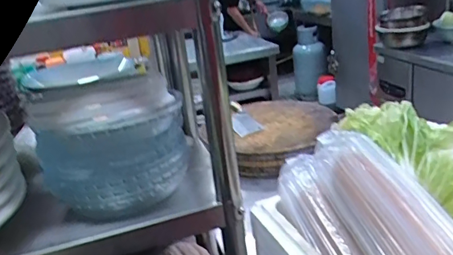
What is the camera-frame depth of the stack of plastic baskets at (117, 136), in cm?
64.1
